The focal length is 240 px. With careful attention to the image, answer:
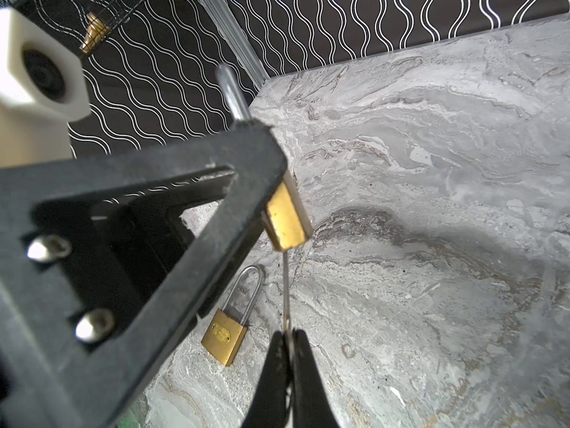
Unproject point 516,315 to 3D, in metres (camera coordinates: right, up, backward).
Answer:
(0.185, -0.076, -0.190)

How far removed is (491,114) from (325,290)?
0.28 m

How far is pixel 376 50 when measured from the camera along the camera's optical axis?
489 millimetres

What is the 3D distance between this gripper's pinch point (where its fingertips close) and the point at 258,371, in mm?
220

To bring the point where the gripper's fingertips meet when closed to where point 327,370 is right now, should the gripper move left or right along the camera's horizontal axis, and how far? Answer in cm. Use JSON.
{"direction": "right", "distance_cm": 4.2}

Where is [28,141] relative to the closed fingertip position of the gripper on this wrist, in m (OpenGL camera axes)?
(-0.104, 0.076, -0.002)

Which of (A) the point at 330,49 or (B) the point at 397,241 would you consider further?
(A) the point at 330,49

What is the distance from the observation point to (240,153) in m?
0.07

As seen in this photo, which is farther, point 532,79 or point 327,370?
point 532,79

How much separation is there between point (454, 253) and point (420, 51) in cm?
34.2

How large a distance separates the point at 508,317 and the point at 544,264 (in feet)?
0.17

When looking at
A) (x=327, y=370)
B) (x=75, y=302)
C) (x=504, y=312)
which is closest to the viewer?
(x=75, y=302)

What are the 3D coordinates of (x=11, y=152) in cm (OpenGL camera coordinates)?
(-10.4, 2.2, -9.1)

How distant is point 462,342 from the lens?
0.654 feet

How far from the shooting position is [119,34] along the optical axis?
0.48 m

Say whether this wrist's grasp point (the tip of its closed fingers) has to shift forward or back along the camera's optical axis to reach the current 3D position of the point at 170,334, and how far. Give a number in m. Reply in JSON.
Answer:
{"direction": "back", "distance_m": 0.034}

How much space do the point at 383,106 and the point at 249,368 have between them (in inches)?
15.74

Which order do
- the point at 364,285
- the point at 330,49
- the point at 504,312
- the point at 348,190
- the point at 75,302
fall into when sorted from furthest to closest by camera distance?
the point at 330,49, the point at 348,190, the point at 364,285, the point at 504,312, the point at 75,302

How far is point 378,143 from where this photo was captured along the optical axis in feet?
1.14

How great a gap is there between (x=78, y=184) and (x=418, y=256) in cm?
27.1

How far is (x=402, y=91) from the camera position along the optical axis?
375 mm

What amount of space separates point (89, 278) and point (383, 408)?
0.24 m

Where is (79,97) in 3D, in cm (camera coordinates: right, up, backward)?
(-9.6, 5.1, -11.2)

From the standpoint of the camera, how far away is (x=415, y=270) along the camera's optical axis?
243 mm

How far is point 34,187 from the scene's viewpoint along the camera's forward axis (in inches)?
2.32

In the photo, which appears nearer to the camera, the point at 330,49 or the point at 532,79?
the point at 532,79

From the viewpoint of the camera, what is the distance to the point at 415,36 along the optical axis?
1.415 ft
